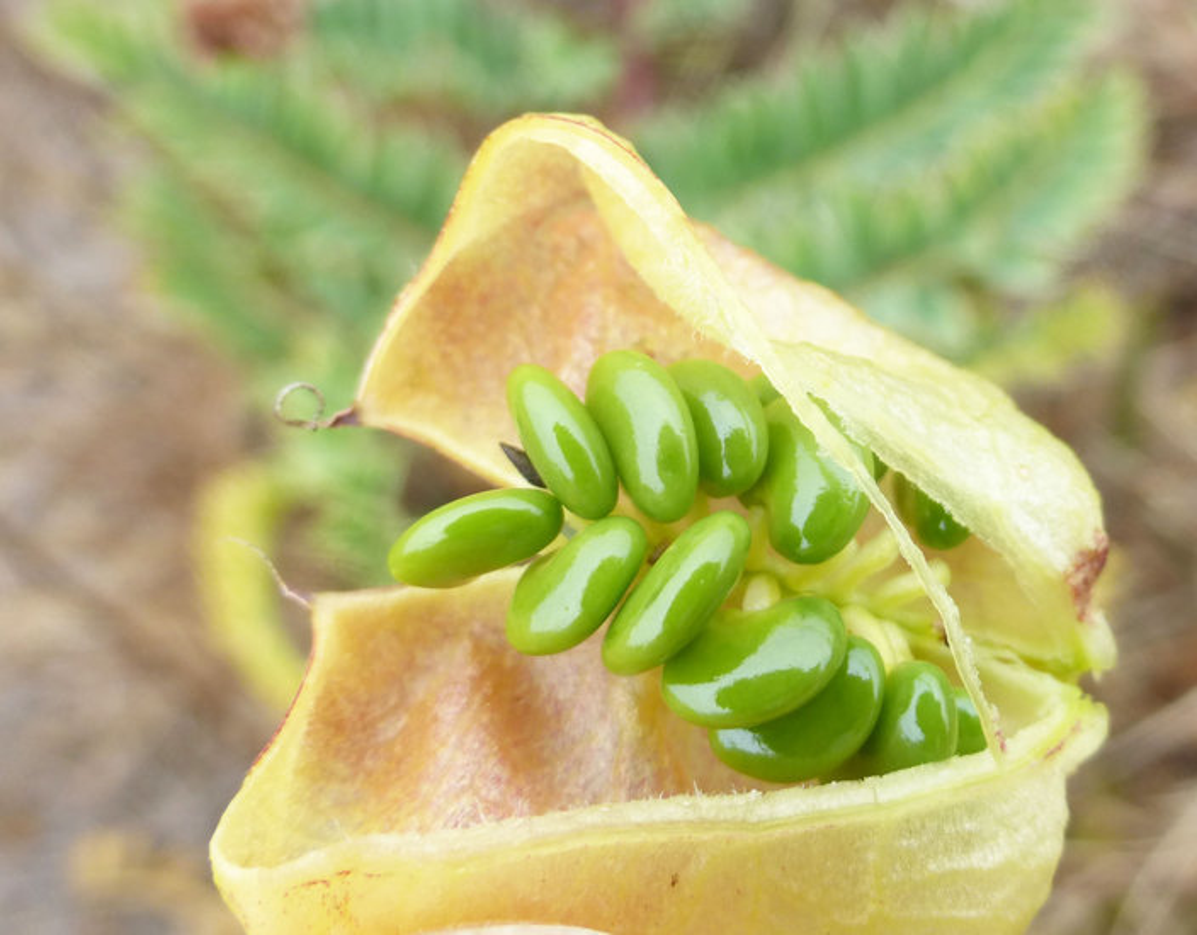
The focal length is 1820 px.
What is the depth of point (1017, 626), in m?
0.046
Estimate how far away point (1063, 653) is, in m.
0.045
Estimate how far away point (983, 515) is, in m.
0.043
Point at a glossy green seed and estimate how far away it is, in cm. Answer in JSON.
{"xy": [755, 663], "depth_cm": 4.0}
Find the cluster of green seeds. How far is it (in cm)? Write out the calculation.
Position in the image: (706, 565)
Endpoints: (507, 391), (981, 748)
Apparent size = sqrt((981 - 507)**2 + (748 - 391)**2) = 593 px
Actual size ~ 1.4 cm
Depth = focal length * actual size / apparent size = 1820 * 1.4 / 593 = 4.3 cm
